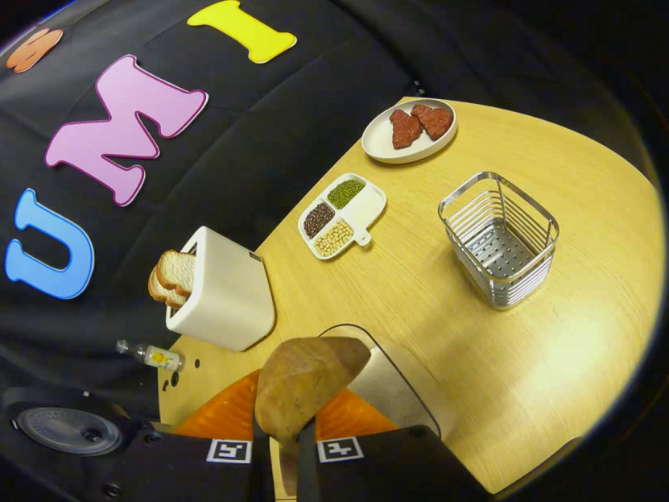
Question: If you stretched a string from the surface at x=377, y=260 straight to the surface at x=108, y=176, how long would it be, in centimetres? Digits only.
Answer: 60.6

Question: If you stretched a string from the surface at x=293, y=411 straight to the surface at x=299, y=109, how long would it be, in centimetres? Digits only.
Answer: 68.5

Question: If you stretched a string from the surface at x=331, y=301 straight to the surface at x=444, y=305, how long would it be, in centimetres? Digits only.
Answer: 17.0

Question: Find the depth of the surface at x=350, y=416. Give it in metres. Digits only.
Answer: 0.086

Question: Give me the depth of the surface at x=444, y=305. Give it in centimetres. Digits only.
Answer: 26.2

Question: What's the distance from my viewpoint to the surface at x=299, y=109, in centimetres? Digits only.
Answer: 56.6

